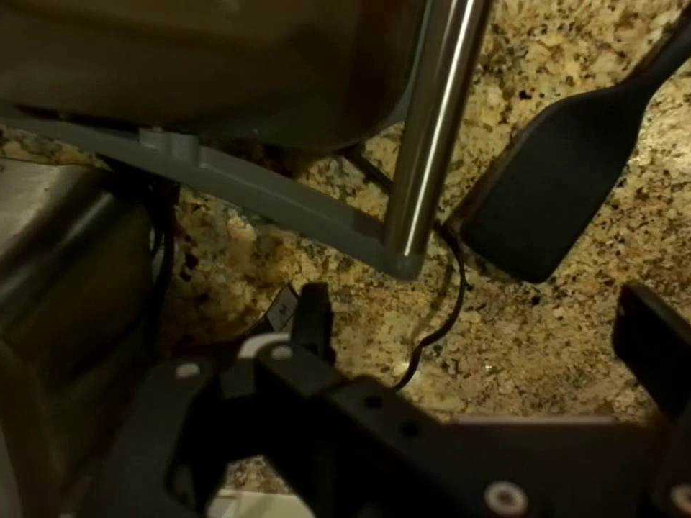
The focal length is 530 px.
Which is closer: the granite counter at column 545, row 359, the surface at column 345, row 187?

The surface at column 345, row 187.

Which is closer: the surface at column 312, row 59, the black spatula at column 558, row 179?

The surface at column 312, row 59.

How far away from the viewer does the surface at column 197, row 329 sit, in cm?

49.9 cm.

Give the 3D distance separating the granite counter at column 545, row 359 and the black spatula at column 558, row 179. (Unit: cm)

19.7 cm.

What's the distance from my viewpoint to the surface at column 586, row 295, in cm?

46.9 cm.

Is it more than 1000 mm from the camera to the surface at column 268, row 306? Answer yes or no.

No.

